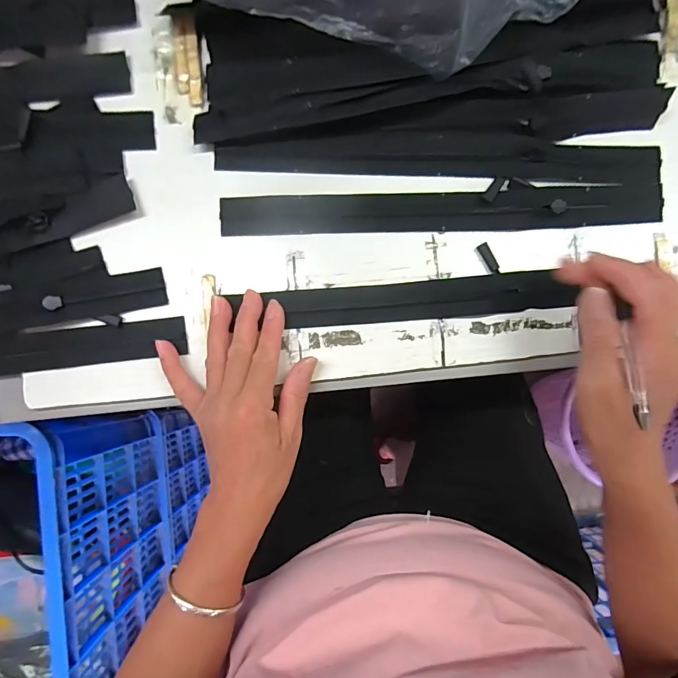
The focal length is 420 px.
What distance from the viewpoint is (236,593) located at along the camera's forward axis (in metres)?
0.31

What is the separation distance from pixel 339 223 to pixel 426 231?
71 millimetres

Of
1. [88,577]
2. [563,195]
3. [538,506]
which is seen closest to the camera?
[563,195]

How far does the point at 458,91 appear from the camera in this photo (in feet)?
1.12

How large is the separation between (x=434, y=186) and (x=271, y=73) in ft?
0.51

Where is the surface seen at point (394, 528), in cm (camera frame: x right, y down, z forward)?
(5.1, 17.6, 36.6)

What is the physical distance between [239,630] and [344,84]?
0.45 meters

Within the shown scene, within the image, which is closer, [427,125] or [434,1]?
[434,1]

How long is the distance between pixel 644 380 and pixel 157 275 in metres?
0.35

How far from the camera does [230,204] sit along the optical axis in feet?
1.14

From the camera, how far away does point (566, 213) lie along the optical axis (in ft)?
1.12

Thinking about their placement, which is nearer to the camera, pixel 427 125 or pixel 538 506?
pixel 427 125

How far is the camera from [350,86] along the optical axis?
348mm

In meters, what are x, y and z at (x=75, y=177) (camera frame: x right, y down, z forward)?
(-0.203, -0.122, 0.340)

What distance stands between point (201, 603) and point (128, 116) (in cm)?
38.2

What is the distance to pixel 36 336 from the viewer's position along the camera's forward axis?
0.34 m

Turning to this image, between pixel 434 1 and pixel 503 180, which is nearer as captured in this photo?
pixel 434 1

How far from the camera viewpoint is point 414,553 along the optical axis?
330 millimetres

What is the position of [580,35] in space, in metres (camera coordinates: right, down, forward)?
(0.186, -0.230, 0.344)

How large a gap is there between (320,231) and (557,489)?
40.3 centimetres

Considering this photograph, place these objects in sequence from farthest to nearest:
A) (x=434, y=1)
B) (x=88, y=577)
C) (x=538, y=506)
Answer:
(x=88, y=577) → (x=538, y=506) → (x=434, y=1)

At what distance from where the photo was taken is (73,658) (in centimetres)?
45.4

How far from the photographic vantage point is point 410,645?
26.7 cm
